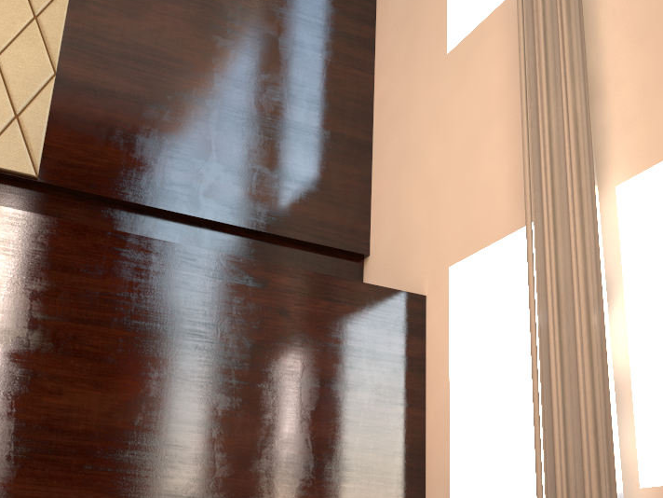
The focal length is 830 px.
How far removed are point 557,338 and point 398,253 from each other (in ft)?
5.02

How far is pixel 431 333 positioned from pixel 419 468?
0.64 m

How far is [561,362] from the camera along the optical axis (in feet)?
9.80

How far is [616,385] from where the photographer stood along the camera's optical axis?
2840 mm

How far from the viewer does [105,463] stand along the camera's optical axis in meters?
3.13

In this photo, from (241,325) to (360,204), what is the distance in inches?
58.2

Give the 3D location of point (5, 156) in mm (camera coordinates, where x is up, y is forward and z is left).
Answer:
(449, 3930, 1577)

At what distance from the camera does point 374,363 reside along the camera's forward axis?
151 inches

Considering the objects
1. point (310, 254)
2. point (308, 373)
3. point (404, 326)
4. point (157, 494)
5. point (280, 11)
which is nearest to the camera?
point (157, 494)

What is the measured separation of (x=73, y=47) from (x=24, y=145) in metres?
0.66

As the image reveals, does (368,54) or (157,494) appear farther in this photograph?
(368,54)

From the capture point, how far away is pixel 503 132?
12.4 ft

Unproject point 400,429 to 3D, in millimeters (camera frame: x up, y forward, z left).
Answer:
(-826, 3773, -317)

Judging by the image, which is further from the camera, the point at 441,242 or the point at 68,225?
the point at 441,242

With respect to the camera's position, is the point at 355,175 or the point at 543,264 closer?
the point at 543,264

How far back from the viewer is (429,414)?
151 inches

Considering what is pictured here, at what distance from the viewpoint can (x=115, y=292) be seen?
3.38 m

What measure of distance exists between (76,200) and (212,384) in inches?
52.3

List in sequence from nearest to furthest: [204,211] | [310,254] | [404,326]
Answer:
1. [404,326]
2. [204,211]
3. [310,254]

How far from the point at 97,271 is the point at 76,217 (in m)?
0.83

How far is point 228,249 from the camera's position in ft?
14.5

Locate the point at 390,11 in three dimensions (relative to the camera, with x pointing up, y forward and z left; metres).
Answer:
(1.45, 5.17, -0.36)

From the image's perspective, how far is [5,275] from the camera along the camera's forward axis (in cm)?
320
